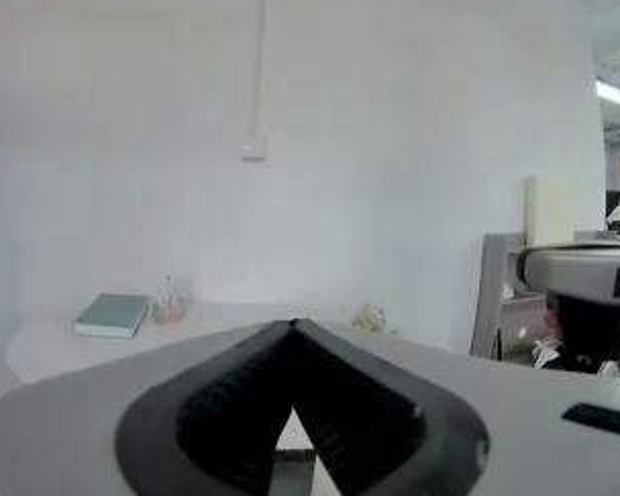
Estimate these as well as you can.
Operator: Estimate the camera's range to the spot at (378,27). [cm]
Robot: 106.8 cm
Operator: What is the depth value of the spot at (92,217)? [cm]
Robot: 100.8 cm
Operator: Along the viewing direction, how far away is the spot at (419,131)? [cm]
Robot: 118.0 cm
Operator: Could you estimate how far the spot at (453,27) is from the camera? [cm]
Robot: 112.7 cm
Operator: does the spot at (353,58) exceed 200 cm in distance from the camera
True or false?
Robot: False
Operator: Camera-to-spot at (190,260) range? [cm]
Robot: 110.3 cm
